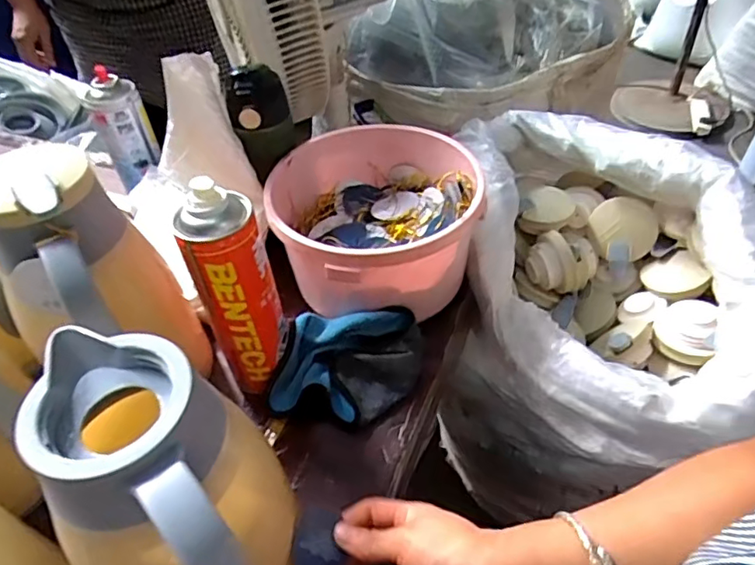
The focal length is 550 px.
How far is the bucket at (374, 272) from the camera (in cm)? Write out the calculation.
Endpoints: (264, 210), (484, 210)
Physical span ≈ 23.8 cm
Apparent span = 484 − 264 = 220 px
Distance from the camera = focal length × physical span ÷ apparent span = 550 × 23.8 ÷ 220 = 59.5 cm
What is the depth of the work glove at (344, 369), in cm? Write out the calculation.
Endpoints: (277, 367), (421, 366)
Physical span ≈ 14.2 cm
Apparent span = √((421 − 277)² + (367 − 366)²) = 144 px
Distance from the camera = focal length × physical span ÷ apparent span = 550 × 14.2 ÷ 144 = 54.2 cm
